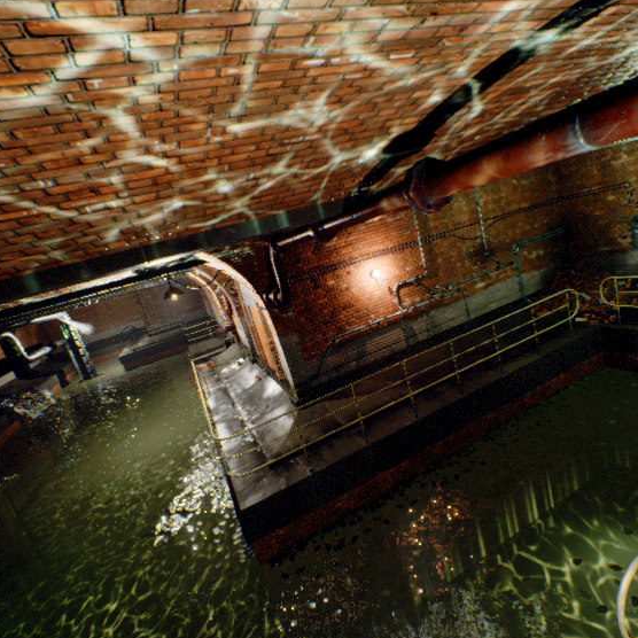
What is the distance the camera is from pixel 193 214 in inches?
115

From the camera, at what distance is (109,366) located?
36741mm

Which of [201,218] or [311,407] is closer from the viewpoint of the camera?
[201,218]

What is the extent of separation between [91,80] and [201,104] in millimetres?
474

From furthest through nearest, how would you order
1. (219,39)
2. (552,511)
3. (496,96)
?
(552,511)
(496,96)
(219,39)

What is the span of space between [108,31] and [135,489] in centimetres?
2214

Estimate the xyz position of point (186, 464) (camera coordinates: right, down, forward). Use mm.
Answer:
(-7006, 7692, 19455)

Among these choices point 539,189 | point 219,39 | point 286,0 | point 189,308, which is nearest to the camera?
point 286,0

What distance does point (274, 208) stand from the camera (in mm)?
3439

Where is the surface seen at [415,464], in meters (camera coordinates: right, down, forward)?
(2.10, 3.14, 7.85)

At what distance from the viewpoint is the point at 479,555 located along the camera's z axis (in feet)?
28.9

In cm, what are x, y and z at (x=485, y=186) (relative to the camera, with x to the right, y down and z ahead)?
(490, -388, 1074)

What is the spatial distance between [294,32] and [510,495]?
10.6 metres

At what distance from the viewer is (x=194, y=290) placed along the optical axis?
3171 cm

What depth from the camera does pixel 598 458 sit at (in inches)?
403

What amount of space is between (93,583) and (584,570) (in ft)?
50.6

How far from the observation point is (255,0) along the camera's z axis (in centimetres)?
109

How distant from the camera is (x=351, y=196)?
3.88 m

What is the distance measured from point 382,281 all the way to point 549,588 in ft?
26.7

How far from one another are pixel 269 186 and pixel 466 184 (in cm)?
148

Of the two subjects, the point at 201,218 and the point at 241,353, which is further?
the point at 241,353

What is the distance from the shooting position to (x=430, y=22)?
1.49 metres
